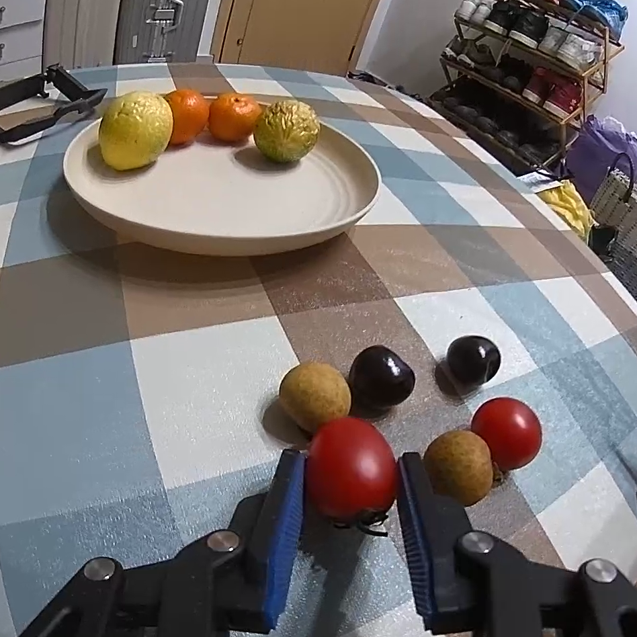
Vertical direction only, in the image: which way is the red tomato at pixel (352,460) from the cream plate at pixel (210,196), up or down?
Answer: down
Using the red tomato at pixel (352,460) as the anchor, say whether the cream plate at pixel (210,196) is right or left of it in the image.
Answer: left
To get to the green-yellow fruit at pixel (135,126) in this view, which way must the red tomato at pixel (352,460) slide, left or right?
Answer: left
